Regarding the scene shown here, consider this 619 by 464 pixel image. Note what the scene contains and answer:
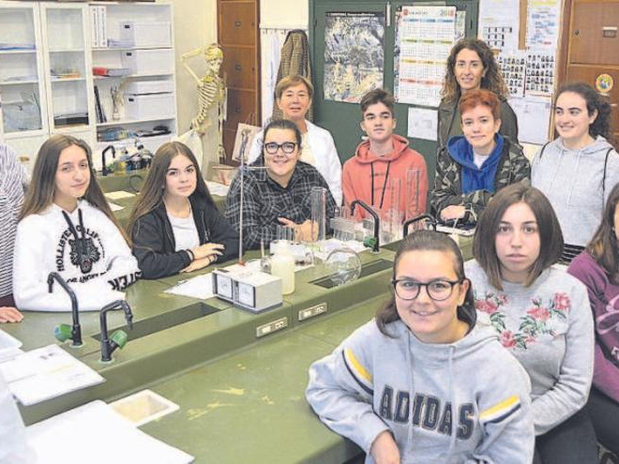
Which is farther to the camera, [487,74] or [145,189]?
[487,74]

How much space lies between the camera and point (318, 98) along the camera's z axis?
655cm

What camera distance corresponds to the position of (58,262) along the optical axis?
2.63 m

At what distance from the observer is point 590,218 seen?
9.88ft

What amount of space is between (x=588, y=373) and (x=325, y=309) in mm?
914

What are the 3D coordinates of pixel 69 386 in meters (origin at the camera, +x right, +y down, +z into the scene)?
(-0.61, 0.39, 1.94)

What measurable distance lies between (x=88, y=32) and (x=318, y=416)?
510 cm

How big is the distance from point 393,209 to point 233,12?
452cm

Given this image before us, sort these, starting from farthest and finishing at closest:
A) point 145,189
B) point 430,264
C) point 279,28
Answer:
point 279,28
point 145,189
point 430,264

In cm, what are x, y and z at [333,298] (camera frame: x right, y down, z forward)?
(8, 23, 261)

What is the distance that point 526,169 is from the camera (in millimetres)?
3182

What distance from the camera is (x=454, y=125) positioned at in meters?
3.72

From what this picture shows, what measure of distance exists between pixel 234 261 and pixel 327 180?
0.82 meters

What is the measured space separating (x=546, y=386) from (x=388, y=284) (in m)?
0.87

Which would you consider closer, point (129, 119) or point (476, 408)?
point (476, 408)

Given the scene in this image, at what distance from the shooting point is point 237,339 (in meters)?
2.33

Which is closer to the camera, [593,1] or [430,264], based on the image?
[430,264]

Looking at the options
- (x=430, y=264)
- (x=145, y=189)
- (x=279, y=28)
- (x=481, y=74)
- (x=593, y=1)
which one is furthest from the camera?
(x=279, y=28)

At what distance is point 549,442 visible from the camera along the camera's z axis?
2053mm

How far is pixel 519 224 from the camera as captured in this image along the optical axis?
6.59 feet

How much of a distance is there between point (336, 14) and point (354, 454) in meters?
4.91

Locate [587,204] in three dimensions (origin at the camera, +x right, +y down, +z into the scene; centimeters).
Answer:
(113, -11, 301)

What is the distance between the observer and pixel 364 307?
8.83 feet
